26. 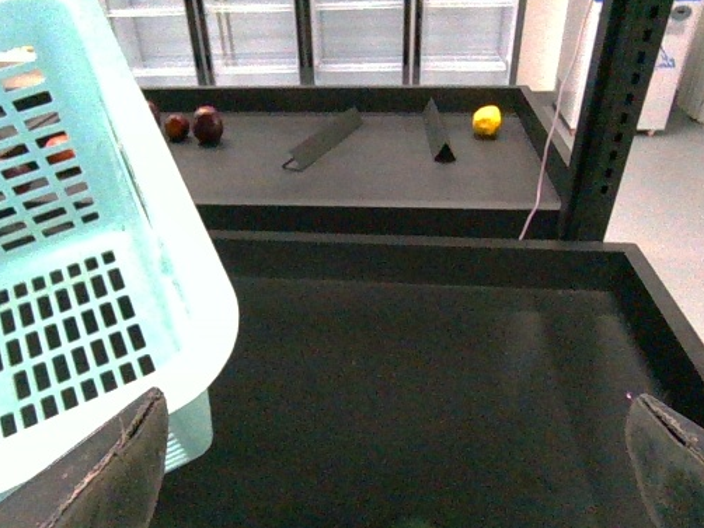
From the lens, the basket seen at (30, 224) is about 41.6 centimeters away.
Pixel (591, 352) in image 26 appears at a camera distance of 72.5 centimeters.
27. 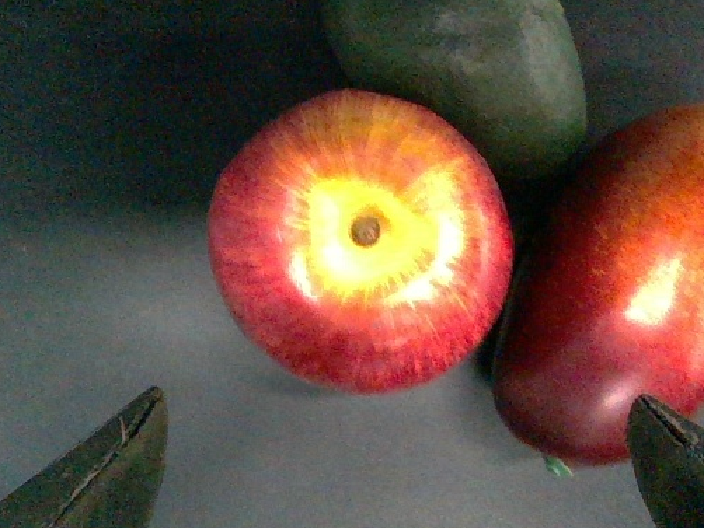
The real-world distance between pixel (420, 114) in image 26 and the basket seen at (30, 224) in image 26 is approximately 127.5 centimeters.
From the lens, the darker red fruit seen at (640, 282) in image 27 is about 14.2 centimeters away.
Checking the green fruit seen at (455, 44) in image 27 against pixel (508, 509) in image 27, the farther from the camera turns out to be pixel (508, 509) in image 27.
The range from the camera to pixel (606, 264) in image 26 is 81.9 centimeters.
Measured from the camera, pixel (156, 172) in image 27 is 18.0 centimeters away.
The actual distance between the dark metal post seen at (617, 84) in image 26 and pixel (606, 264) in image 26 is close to 25.4 centimeters.
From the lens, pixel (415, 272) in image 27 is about 11.6 centimeters away.
